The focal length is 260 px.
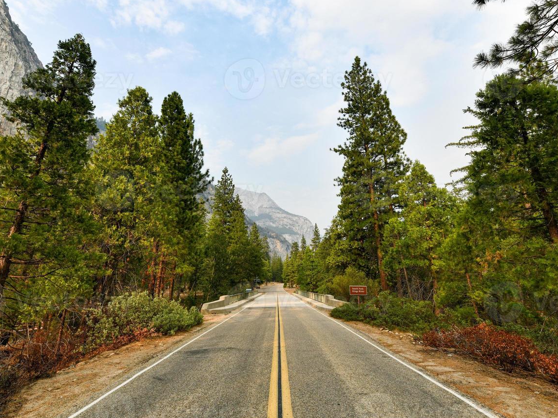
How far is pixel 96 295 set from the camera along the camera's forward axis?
14132 mm

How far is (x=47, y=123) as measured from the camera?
9369 millimetres

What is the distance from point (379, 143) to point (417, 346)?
16.7 metres

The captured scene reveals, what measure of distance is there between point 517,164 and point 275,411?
31.3 ft

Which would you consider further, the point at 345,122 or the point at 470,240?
the point at 345,122

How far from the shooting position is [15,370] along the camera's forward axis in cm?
711

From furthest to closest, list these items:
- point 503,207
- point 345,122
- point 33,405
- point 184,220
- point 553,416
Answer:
point 345,122, point 184,220, point 503,207, point 33,405, point 553,416

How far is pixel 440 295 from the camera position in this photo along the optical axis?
1536cm

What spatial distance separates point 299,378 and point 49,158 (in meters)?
11.0

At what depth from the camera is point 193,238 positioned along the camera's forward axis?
20.5m

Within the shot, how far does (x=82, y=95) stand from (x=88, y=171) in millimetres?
4451

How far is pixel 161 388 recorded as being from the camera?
5.77 metres

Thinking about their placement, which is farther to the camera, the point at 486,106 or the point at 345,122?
the point at 345,122

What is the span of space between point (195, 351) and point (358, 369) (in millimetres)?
5525

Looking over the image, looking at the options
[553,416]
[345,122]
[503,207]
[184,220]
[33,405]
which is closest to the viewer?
[553,416]

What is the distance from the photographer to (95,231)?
32.0 feet

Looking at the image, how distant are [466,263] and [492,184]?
13.6 feet

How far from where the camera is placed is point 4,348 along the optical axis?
9.04 m

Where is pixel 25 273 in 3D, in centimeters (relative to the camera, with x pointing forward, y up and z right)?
(1051, -260, -1020)

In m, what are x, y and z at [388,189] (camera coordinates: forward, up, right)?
(22.19, 1.66, 9.26)

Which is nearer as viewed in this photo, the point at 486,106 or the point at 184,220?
the point at 486,106

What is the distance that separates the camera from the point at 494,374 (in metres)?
6.88

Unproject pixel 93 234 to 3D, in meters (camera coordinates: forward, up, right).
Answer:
(9.77, -0.94, -6.93)
